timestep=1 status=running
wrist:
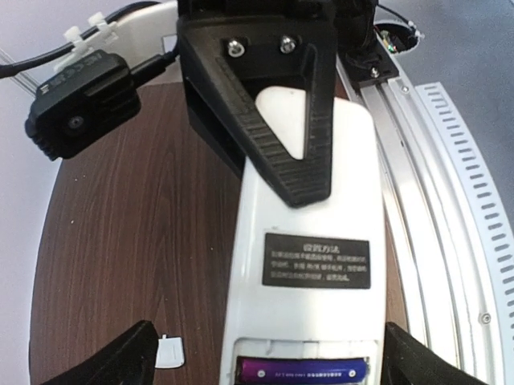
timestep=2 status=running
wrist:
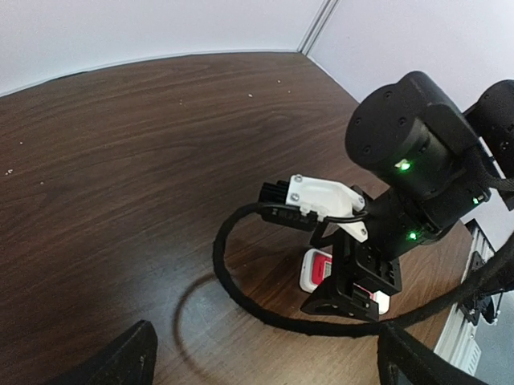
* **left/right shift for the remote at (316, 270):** 0.06m to the right.
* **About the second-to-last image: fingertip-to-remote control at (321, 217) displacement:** 0.02m to the right / 0.05m up / 0.01m forward.
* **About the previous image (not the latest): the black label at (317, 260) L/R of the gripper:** Right.
